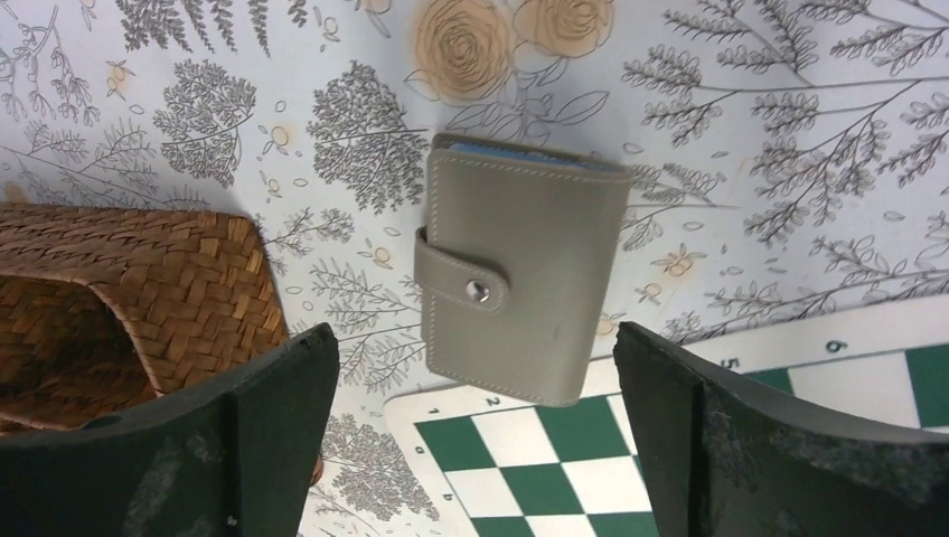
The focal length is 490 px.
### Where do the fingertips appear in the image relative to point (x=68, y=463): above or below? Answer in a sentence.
In the image, the fingertips are above point (x=68, y=463).

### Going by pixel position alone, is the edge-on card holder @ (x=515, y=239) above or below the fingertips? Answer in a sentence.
In the picture, the edge-on card holder @ (x=515, y=239) is above the fingertips.

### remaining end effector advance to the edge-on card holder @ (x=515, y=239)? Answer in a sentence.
Along the tool axis, the edge-on card holder @ (x=515, y=239) sits beyond the tool tip by 4.6 centimeters.

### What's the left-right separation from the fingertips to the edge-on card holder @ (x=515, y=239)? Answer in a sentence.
The arm's lateral step to align the jaws with the edge-on card holder @ (x=515, y=239) is 1.4 centimeters to the right.

